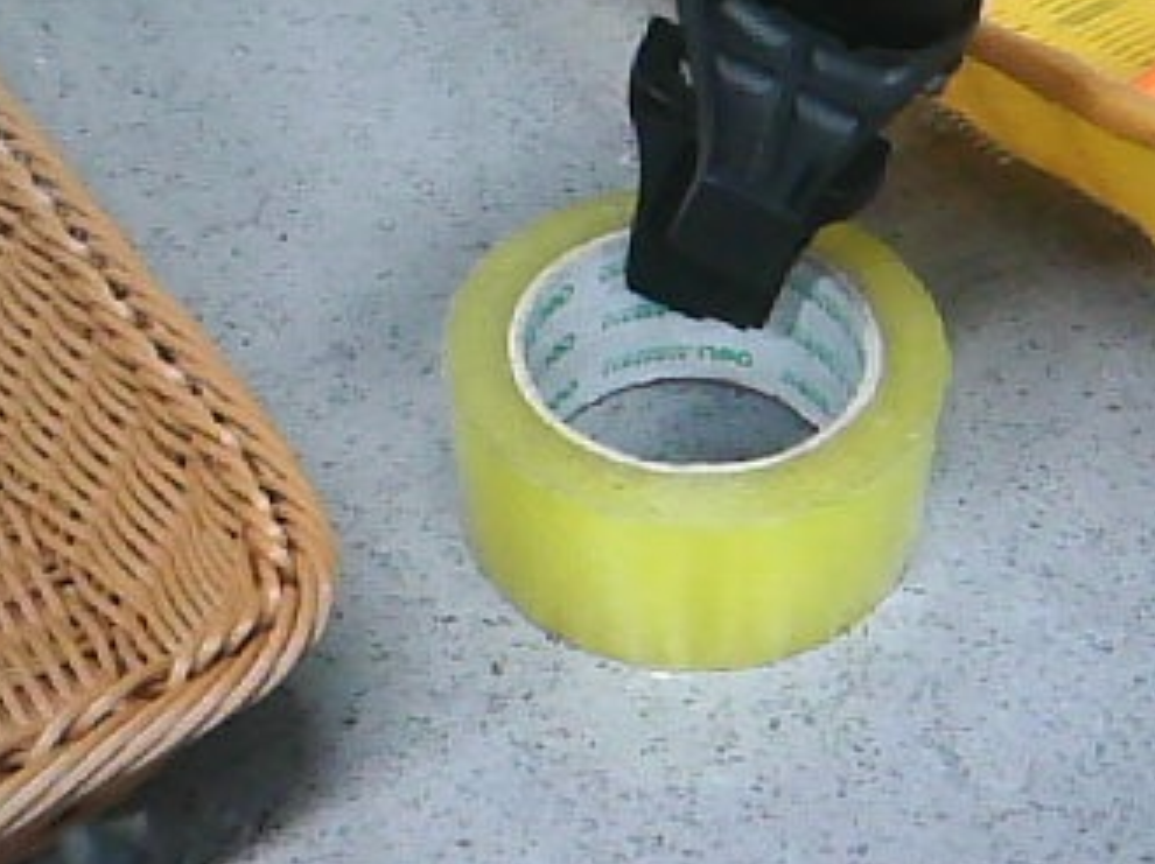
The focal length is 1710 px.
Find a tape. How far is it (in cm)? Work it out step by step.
Pixel: (652, 561)
Edges: (454, 407), (929, 471)
Span in the image = sqrt((929 - 454)^2 + (471 - 407)^2) = 479 px
Physical span: about 10.1 cm
Depth = focal length * physical span / span in the image = 1710 * 10.1 / 479 = 36.1 cm
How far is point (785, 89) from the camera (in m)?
0.312
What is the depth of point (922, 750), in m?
0.365
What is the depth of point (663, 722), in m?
0.368
